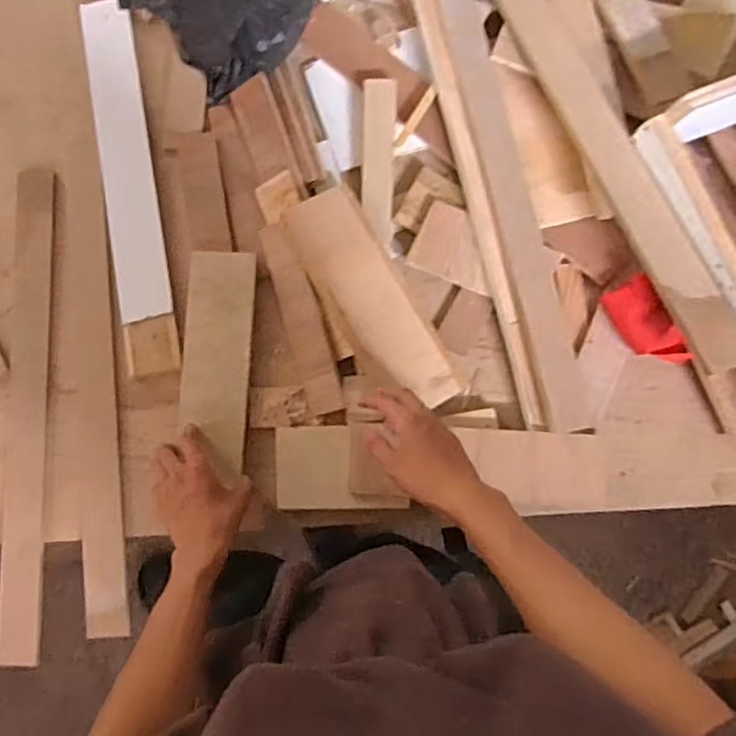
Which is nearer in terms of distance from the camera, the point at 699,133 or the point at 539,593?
the point at 539,593

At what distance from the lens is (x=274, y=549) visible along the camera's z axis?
55.62 inches

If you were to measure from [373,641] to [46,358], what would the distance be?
50.5cm

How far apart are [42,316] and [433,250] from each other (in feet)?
1.588

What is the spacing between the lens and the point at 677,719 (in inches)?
17.17

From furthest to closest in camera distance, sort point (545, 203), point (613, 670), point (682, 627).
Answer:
1. point (682, 627)
2. point (545, 203)
3. point (613, 670)

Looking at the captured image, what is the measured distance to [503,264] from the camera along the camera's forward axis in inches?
29.45

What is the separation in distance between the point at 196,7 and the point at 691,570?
58.21 inches

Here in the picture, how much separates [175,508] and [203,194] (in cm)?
38.8

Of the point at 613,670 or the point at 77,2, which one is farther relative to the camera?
the point at 77,2

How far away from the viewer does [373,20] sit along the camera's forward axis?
2.665ft

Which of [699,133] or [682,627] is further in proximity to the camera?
[682,627]

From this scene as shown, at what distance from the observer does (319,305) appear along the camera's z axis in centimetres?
72.9

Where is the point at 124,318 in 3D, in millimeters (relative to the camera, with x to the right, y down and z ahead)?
(-300, -62, 726)

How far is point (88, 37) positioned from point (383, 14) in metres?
0.381

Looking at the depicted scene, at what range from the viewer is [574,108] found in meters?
0.749

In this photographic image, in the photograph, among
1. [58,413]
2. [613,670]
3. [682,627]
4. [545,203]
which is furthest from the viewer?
[682,627]

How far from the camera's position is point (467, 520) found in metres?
0.554

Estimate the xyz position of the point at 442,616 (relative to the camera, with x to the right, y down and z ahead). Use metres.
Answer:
(0.053, 0.196, 0.521)

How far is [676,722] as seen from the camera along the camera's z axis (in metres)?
0.436

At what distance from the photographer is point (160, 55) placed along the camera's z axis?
0.776m

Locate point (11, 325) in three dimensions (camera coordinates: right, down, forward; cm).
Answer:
(-44.9, -5.5, 71.6)

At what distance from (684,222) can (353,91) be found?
39.1cm
